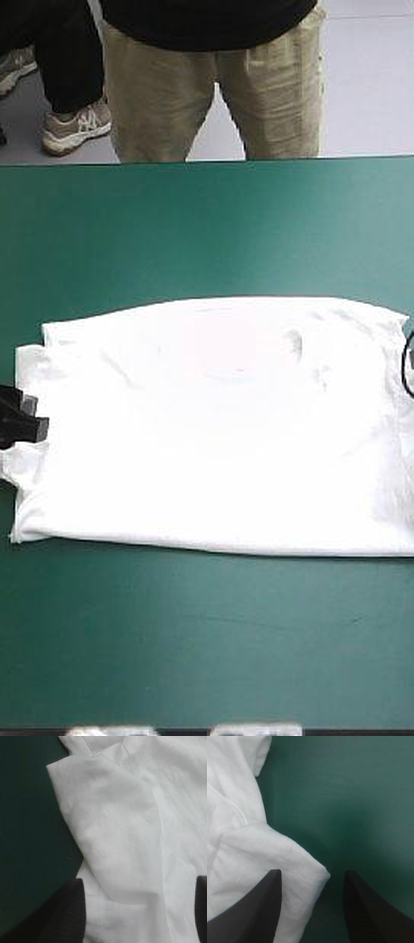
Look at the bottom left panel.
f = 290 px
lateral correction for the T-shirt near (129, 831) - Left: 0.3 in.
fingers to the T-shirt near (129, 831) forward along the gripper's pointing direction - 4.4 in.
